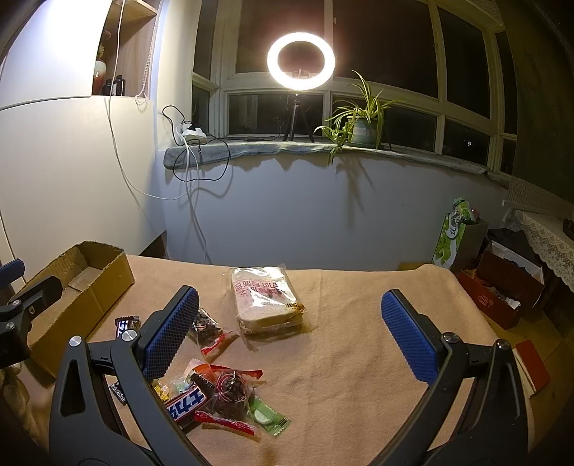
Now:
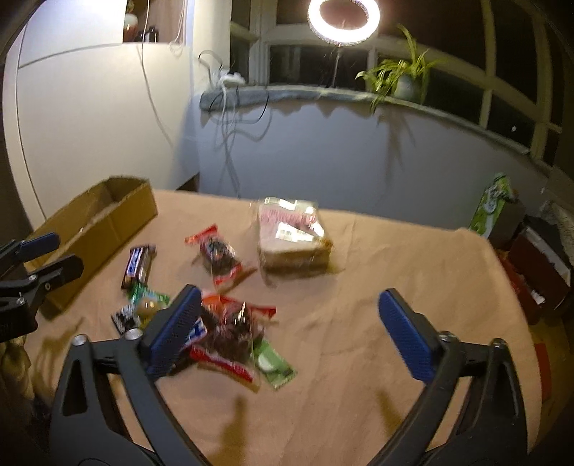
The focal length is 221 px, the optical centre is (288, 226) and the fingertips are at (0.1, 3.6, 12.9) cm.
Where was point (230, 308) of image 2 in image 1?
[223, 376]
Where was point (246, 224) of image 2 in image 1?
[221, 291]
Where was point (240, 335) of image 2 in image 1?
[237, 398]
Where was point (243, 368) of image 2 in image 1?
[244, 424]
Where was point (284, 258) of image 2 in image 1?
[261, 325]
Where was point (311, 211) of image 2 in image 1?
[280, 276]
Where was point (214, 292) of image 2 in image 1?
[203, 360]
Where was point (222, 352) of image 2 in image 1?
[222, 413]
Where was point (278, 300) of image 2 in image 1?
[262, 363]
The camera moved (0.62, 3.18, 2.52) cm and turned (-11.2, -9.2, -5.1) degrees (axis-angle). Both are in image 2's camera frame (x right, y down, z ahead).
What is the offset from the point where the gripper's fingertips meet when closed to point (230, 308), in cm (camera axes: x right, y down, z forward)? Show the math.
Match in image 1: (223, 376)
Lens distortion: too large to triangulate
Estimated depth: about 17.9 cm
Right of the camera: about -5.0 cm
Down from the camera: about 7.2 cm
Offset = (right, down, depth) - fingertips = (-5.0, 7.2, 17.9) - (0.1, 3.6, 12.9) = (-5.1, 3.6, 5.0) cm
Between the fingers? no
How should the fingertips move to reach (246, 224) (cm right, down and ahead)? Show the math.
Match in image 1: (221, 291)
Lens distortion: too large to triangulate
Estimated depth: about 33.0 cm
Right of the camera = (x - centre x) * depth / focal length = (246 - 288) * 33.0 / 221 = -6.3 cm
Down from the camera = (y - centre y) * depth / focal length = (224 - 226) * 33.0 / 221 = -0.3 cm
Offset = (right, down, depth) - fingertips = (-6.3, -0.3, 33.0) - (0.1, 3.6, 12.9) = (-6.4, -3.9, 20.1) cm
Between the fingers? no
